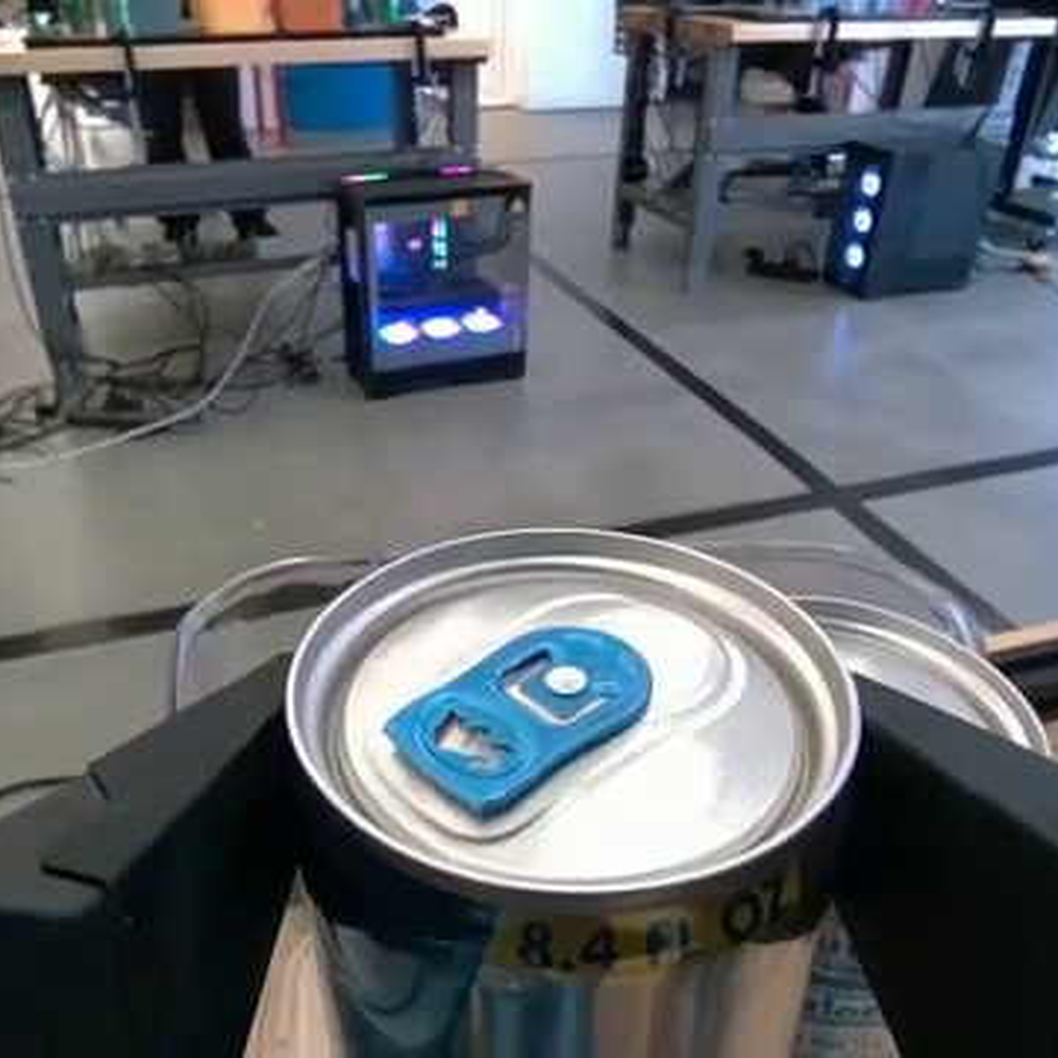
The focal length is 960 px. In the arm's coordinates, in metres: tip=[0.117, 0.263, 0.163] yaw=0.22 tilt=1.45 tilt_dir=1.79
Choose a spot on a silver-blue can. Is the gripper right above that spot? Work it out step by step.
Silver-blue can: pixel (568, 771)
Where the gripper would land: (556, 703)
Gap right in the image ≈ -0.002 m
Gap up in the image ≈ -0.025 m
Image right, in the arm's axes = (cos(yaw), sin(yaw)) = (cos(0.22), sin(0.22)) = (0.976, 0.218)
Image up, in the arm's axes = (-sin(yaw), cos(yaw)) = (-0.218, 0.976)
Move = gap right · image right + gap up · image up = -0.002 · (0.976, 0.218) + (-0.025) · (-0.218, 0.976) = (0.003, -0.025) m
New position = tip + move = (0.117, 0.263) + (0.003, -0.025) = (0.120, 0.238) m
Length of the move = √(0.003² + (-0.025)²) = 0.025 m
Lined up (within 0.02 m)? 0.025 ≥ 0.02, so no
